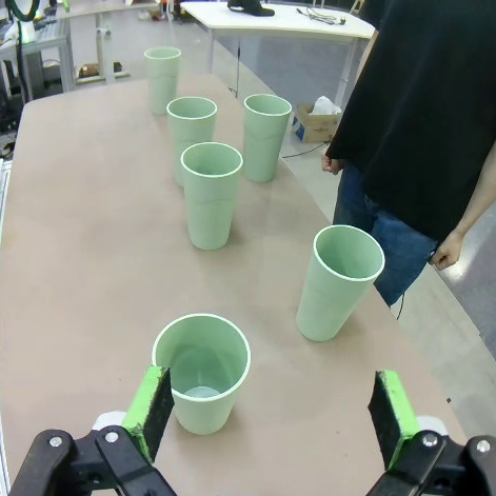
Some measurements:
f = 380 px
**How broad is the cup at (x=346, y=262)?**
3 in

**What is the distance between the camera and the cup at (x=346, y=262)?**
19 in

